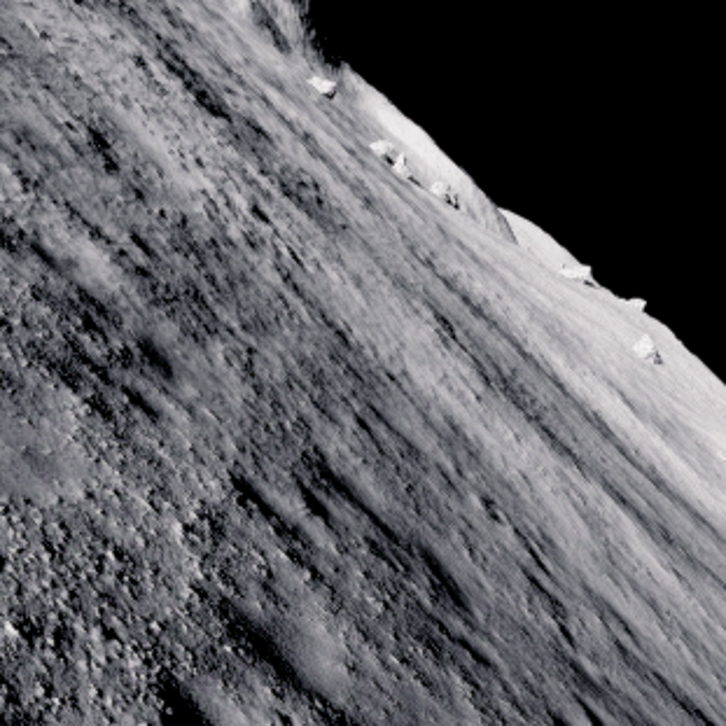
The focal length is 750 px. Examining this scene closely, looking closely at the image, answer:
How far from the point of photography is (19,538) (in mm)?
4575

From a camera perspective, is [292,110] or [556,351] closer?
[556,351]

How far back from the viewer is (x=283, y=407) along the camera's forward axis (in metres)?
10.3

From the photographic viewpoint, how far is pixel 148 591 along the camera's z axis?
485 cm

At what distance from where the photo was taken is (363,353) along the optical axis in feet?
52.8

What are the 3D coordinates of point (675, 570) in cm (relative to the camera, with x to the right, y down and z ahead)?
(941, 617, 2072)

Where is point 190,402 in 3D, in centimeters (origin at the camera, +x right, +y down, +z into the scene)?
(-176, 48, 824)

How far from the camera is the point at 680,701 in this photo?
10960mm

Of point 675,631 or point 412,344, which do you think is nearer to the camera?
point 675,631

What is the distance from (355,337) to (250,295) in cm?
347

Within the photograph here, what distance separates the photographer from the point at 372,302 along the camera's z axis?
21.8m

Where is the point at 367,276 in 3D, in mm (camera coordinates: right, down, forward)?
(297, -2567, 24957)

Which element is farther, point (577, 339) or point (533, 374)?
point (577, 339)

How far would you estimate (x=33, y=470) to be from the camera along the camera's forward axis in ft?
17.4

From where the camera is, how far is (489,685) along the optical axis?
22.5 ft

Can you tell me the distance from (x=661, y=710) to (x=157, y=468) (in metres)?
8.23

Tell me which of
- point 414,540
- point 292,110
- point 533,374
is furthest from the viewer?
point 292,110

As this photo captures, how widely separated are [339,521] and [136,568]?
334cm

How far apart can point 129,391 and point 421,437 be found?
7.20m

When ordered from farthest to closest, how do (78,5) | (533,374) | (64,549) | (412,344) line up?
1. (533,374)
2. (78,5)
3. (412,344)
4. (64,549)

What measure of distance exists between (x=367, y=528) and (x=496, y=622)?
1995 millimetres

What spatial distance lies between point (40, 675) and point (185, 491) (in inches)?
107

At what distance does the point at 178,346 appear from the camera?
960 cm
